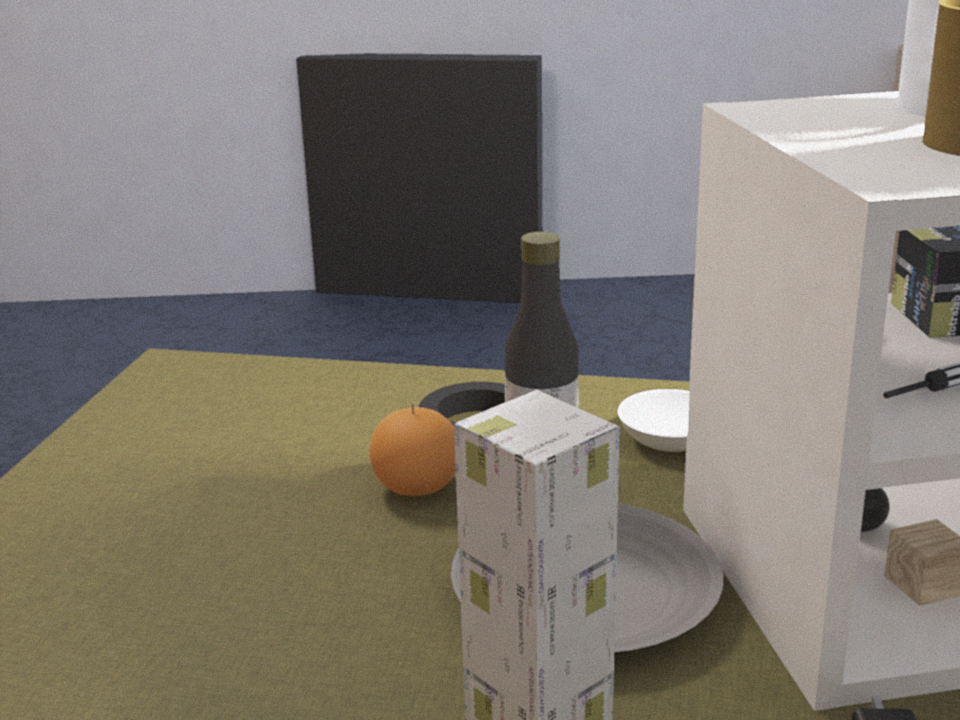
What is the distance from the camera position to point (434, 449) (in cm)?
101.0

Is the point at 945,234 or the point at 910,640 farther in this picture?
the point at 945,234

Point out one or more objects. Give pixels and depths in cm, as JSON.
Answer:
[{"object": "bowl", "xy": [657, 419], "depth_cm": 115.4}, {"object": "cube", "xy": [924, 561], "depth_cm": 84.1}]

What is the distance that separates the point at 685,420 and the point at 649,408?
35mm

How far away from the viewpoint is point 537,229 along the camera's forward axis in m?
3.965

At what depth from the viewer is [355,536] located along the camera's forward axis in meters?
0.990

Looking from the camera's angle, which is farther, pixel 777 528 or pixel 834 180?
pixel 777 528

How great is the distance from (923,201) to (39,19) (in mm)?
3717

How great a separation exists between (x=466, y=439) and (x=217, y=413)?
1.868 ft

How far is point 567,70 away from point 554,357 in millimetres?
3189

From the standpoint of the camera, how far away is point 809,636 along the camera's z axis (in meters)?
0.780

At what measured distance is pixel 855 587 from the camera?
2.879 ft

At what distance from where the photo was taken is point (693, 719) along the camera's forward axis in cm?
77.9

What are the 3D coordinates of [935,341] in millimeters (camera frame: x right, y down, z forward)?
(328, -13, 878)

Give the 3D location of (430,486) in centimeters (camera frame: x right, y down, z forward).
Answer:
(-4.1, 10.6, 102.0)

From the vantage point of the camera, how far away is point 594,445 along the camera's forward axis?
681 mm

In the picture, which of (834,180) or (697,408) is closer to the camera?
(834,180)

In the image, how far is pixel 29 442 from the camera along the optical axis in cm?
323.6
